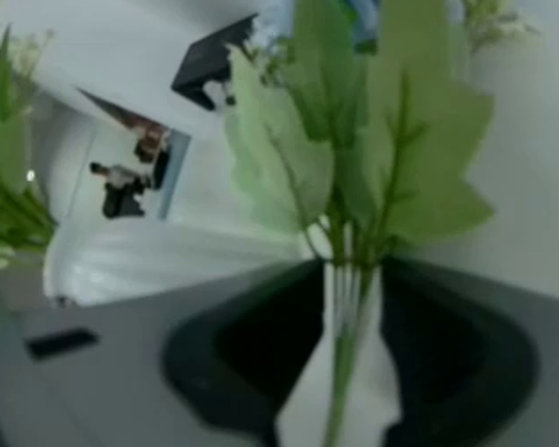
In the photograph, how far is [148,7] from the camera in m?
0.449

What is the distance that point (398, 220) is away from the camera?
3.64 inches

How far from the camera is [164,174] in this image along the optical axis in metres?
1.291

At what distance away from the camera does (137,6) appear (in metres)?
0.451

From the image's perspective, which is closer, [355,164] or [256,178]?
[355,164]

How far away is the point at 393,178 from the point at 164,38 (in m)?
0.671

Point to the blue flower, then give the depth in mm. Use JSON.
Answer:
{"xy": [380, 110], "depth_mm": 76}

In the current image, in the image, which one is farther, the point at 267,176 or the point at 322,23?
the point at 267,176

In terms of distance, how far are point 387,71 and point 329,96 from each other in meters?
0.026

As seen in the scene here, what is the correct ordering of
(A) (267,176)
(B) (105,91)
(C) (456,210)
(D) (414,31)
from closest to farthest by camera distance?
(D) (414,31)
(C) (456,210)
(A) (267,176)
(B) (105,91)

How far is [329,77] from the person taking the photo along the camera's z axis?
0.287 ft

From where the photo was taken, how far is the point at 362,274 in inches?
4.32

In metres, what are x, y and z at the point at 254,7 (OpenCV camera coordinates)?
(-0.059, -0.340, 0.349)

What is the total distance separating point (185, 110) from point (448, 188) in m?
0.637

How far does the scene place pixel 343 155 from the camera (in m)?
0.097

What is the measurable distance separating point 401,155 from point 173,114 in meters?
0.628

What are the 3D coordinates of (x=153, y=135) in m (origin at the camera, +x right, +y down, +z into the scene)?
(-2.148, -1.330, 4.288)

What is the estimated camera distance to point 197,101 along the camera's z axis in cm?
50.2
